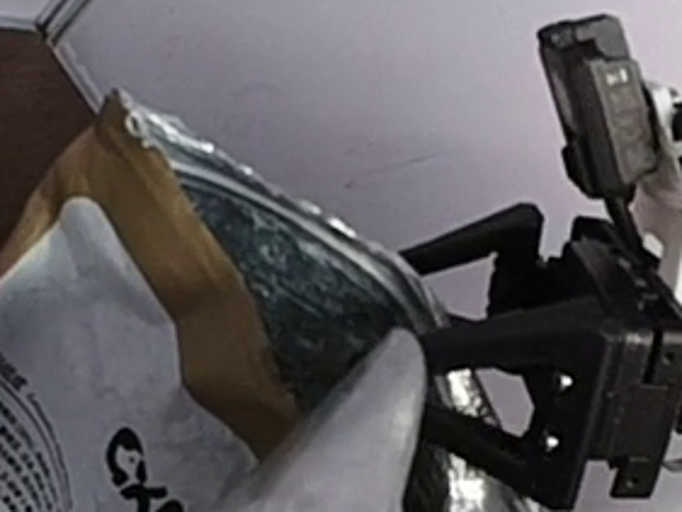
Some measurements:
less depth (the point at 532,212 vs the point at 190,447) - The point at 190,447.
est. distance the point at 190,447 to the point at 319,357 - 4.2 cm.
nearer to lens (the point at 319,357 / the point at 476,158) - The point at 319,357.
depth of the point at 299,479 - 10.8 cm.
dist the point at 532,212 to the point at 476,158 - 45.9 cm.
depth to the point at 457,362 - 22.9 cm.
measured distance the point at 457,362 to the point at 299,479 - 12.7 cm.
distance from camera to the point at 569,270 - 26.6 cm.
